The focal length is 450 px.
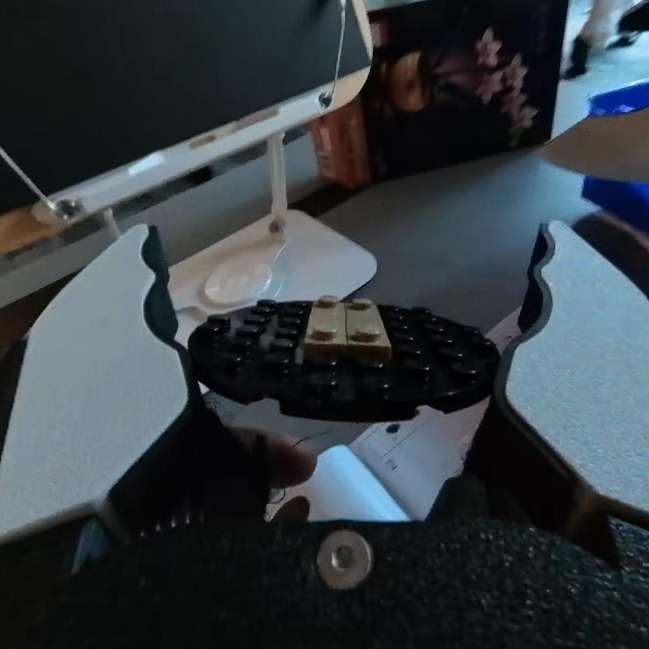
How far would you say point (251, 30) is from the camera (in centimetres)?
28.6

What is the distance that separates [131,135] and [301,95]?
0.126 m

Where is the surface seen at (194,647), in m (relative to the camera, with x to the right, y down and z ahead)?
(-0.012, 0.030, 0.051)

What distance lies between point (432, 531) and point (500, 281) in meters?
0.361

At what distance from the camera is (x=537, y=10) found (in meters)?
0.410

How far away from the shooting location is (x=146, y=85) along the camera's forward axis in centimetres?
26.5

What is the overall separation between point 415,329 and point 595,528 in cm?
5.9

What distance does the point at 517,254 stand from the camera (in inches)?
15.83

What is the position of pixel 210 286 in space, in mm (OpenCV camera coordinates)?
(-104, -40, 425)

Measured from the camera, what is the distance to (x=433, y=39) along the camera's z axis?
0.415 metres

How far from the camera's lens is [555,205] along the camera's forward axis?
17.32 inches

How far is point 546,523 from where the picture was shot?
0.071 m

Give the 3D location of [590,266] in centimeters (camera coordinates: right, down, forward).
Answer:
(5.9, -1.3, 9.7)

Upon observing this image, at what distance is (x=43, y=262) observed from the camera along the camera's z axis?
1.715 feet

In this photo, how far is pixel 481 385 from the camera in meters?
0.096
